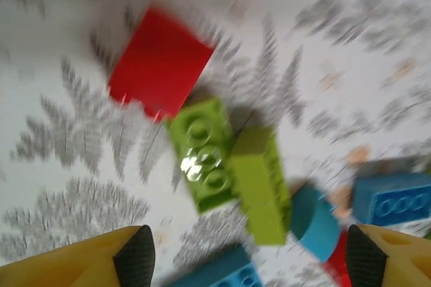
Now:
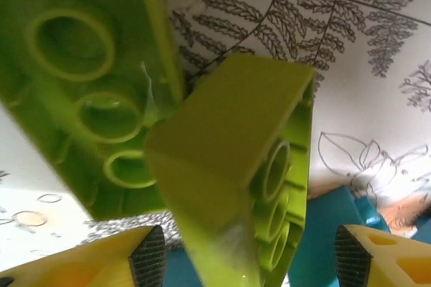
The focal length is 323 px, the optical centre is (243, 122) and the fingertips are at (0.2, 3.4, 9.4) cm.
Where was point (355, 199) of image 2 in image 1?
[311, 190]
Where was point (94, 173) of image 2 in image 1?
[198, 189]
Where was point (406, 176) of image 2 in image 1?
[331, 173]
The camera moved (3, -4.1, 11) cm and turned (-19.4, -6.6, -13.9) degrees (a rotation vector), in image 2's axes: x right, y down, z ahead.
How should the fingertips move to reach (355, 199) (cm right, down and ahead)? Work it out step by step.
Same point in image 1: (311, 190)
Lens distortion: small
With the camera's turn undone = (311, 190) rotated by (19.4, 6.6, 13.9) degrees = (344, 100)
Shift in y = 100 - 199 = -99 px
Pixels from centre = 100 - 122 = -22 px
Depth = (focal length · move down - pixels from centre · move ahead) / shift = (323 · (-4.1) - (-22) · 11) / (-99) = (-1324.3 - (-242)) / (-99) = -1082.3 / (-99) = 10.9 cm
Right of the camera = (x - centre x) · depth / focal length = (355 - 243) · 10.9 / 323 = 3.8 cm
Down from the camera = (y - centre y) · depth / focal length = (199 - 122) · 10.9 / 323 = 2.6 cm
Offset = (right, down, depth) - fingertips = (3.8, 2.6, 10.9) - (0.2, 3.4, 9.4) = (3.6, -0.8, 1.5) cm
Between the fingers? no
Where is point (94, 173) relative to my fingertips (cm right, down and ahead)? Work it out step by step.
Same point in image 1: (198, 189)
Lens distortion: small
With the camera's turn undone = (198, 189) rotated by (19.4, 6.6, 13.9) degrees = (234, 71)
Shift in x = 234 - 94 = 140 px
Pixels from centre = 234 - 243 = -9 px
Depth = (focal length · move right - pixels from centre · move ahead) / shift = (323 · 3 - (-9) · 11) / 140 = (969 - (-99)) / 140 = 1068 / 140 = 7.6 cm
Right of the camera = (x - centre x) · depth / focal length = (94 - 243) · 7.6 / 323 = -3.5 cm
Down from the camera = (y - centre y) · depth / focal length = (173 - 122) · 7.6 / 323 = 1.2 cm
Offset = (right, down, depth) - fingertips = (-3.5, 1.2, 7.6) - (0.2, 3.4, 9.4) = (-3.7, -2.2, -1.8) cm
Between the fingers? no
